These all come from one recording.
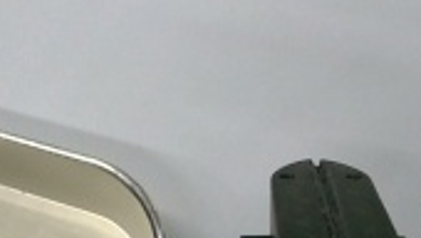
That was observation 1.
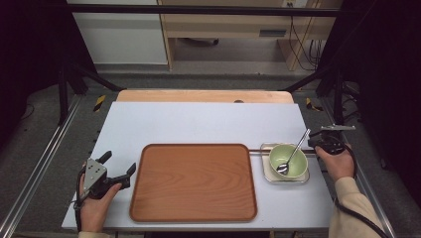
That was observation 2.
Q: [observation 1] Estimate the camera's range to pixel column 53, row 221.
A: About 5.7 in
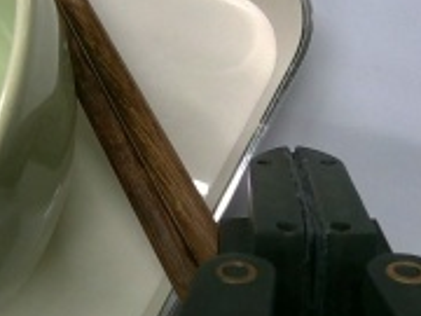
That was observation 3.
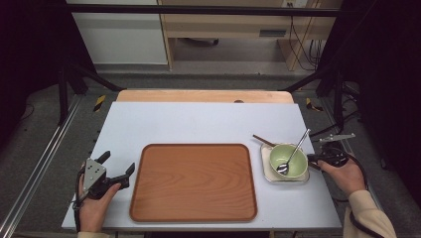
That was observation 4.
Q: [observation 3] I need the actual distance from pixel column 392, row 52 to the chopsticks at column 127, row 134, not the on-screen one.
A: About 2.9 in
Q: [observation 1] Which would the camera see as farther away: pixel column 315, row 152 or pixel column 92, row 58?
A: Pixel column 92, row 58
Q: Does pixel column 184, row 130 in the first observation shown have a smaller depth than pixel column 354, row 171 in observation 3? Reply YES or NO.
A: NO
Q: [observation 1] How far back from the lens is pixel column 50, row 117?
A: About 6.4 in
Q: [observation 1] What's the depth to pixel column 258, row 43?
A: About 6.5 in
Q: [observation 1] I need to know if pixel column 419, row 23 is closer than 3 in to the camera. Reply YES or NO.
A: NO
